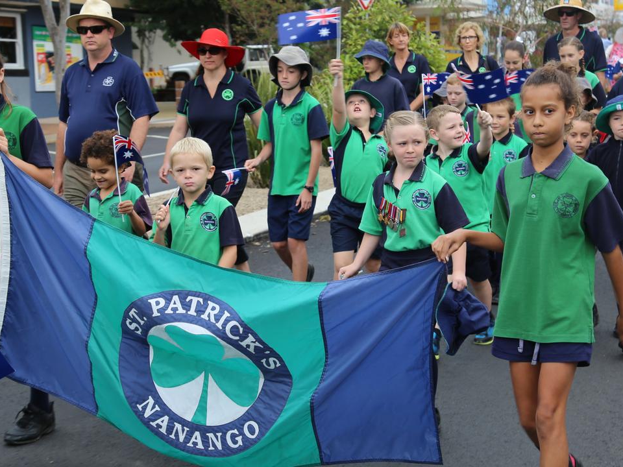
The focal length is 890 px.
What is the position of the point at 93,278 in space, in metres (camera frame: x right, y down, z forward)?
(-1.07, 0.22, 4.31)

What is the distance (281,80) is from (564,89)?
366 centimetres

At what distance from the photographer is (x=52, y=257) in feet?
14.5

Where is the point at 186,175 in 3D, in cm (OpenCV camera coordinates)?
(-70, -33, 498)

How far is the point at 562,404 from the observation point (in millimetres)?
3734

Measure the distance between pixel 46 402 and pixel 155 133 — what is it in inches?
793

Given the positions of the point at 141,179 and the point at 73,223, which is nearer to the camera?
the point at 73,223

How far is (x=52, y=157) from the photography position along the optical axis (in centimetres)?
1740

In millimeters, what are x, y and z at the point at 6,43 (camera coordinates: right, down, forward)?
(-9763, -6106, 28118)

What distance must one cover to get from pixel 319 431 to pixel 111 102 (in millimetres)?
3279

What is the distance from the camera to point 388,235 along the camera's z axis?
202 inches

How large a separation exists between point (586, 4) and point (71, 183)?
1882cm

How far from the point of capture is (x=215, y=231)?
16.3 feet

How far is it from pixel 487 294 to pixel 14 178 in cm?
338

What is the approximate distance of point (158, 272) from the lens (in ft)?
13.8

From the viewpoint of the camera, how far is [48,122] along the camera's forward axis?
2653 centimetres

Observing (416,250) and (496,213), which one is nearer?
(496,213)

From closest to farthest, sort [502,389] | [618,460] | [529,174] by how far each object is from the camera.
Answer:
[529,174]
[618,460]
[502,389]

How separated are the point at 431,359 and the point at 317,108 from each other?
11.9ft

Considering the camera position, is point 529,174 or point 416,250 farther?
point 416,250

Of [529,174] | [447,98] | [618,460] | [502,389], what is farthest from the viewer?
[447,98]

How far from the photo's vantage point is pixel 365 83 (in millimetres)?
8964

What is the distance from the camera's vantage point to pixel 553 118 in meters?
3.73
